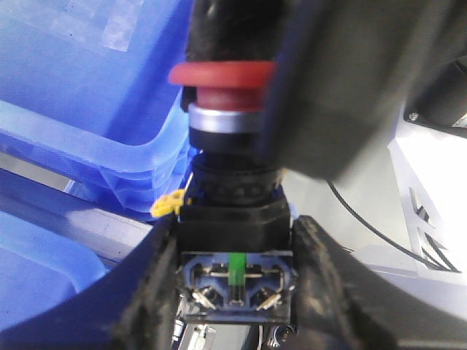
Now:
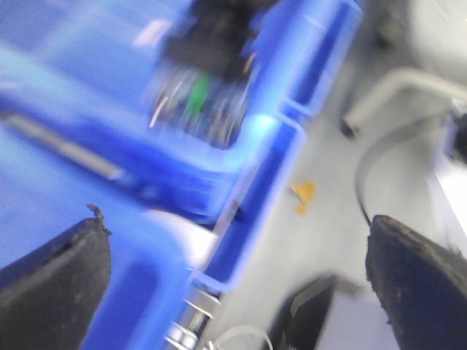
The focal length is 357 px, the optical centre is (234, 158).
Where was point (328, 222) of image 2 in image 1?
[305, 193]
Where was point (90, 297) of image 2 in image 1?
on the gripper
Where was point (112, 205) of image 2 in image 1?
[12, 226]
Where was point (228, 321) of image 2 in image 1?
hidden
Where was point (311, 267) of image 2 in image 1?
hidden
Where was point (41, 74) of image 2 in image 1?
out of view
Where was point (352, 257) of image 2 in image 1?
[331, 225]
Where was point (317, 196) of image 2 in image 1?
hidden
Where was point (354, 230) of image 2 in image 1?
[332, 197]
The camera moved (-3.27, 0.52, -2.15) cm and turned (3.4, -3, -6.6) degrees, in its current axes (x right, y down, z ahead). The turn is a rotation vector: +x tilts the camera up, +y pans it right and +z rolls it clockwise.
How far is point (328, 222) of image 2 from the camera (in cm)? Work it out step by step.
Match in image 1: (305, 193)
Lens distortion: small
Corrected for the turn = (305, 193) rotated by (-3.4, 3, 6.6) degrees = (319, 224)
Parallax in x = 319 - 328 = -9 px, too small to triangulate
Estimated depth ≈ 119.5 cm
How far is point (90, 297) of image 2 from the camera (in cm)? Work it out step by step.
Match in image 1: it moves with the camera, so can't triangulate
Estimated depth ≈ 8.8 cm
